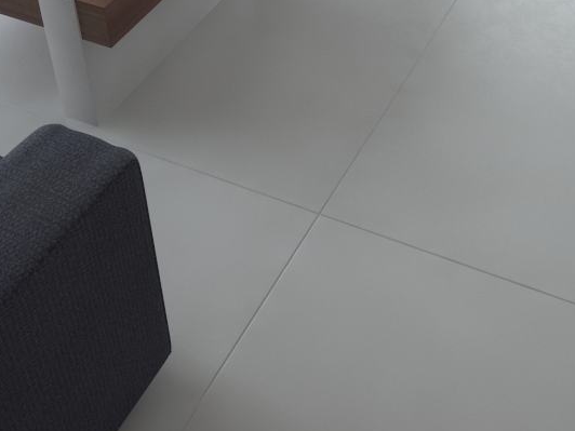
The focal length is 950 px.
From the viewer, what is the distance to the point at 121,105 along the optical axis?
85.2 inches

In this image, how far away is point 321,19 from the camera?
7.77 ft

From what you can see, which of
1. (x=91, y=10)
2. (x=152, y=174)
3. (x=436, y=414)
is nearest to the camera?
(x=436, y=414)

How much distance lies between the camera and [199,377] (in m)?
1.68

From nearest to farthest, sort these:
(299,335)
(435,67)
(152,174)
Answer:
(299,335) → (152,174) → (435,67)

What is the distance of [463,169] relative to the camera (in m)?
1.99

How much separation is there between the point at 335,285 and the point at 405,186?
11.5 inches

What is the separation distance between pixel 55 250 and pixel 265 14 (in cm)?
131

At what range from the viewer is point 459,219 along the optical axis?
6.23 feet

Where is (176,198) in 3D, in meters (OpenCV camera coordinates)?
(-0.22, -0.04, 1.96)

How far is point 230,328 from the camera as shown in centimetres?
174

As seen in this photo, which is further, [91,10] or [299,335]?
[91,10]

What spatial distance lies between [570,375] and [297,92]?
0.88 meters

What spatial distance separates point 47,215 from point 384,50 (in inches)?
48.4

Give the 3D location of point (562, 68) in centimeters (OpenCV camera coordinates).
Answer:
(65, -34, 221)

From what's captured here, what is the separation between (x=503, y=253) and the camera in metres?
1.84

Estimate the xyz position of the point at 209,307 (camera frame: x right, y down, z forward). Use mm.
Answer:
(-141, 163, 1776)

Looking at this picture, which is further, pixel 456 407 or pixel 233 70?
pixel 233 70

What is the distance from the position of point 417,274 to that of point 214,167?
49 centimetres

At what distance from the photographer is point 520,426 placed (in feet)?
5.24

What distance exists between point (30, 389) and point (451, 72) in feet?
4.24

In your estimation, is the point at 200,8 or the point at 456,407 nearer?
the point at 456,407

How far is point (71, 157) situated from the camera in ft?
4.34
